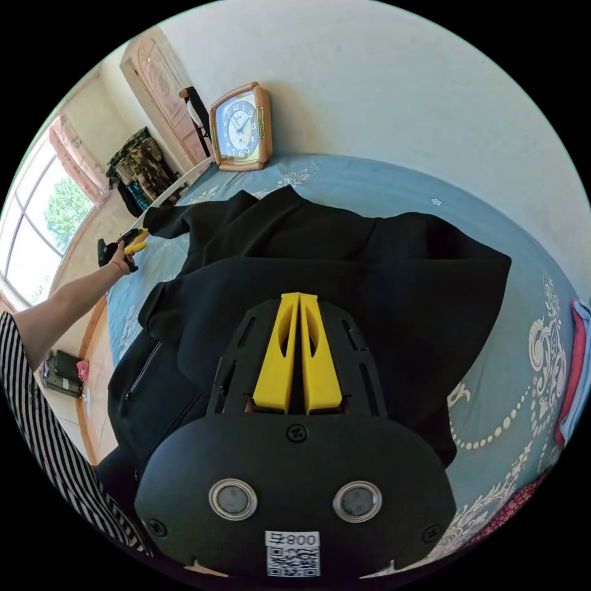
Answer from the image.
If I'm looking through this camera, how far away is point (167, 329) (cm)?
It's about 23.2 cm away.
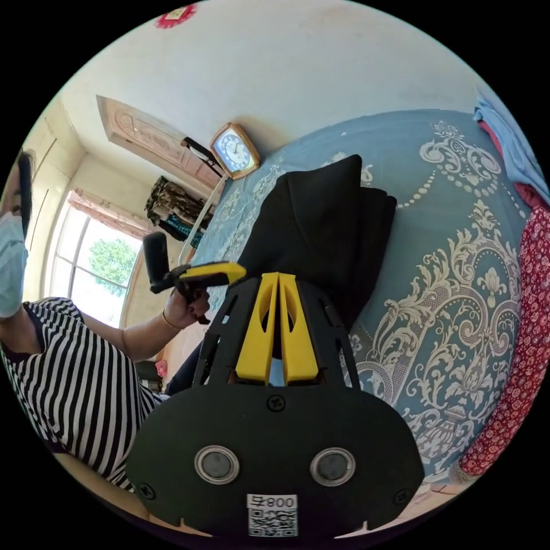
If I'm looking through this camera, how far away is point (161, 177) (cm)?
It's about 146.6 cm away.
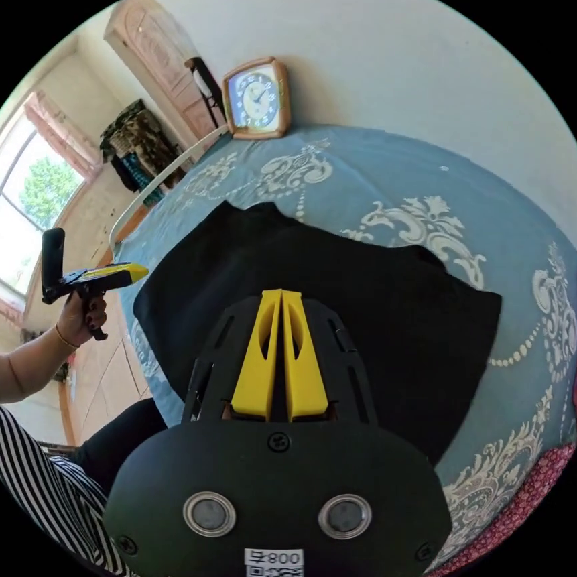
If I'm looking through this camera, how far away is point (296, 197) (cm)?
It's about 36.4 cm away.
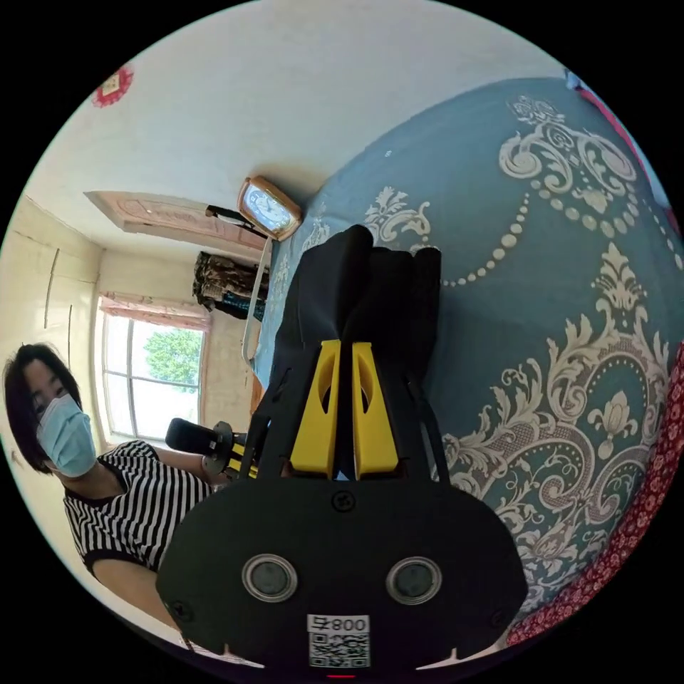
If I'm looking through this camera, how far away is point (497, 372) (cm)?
It's about 15.6 cm away.
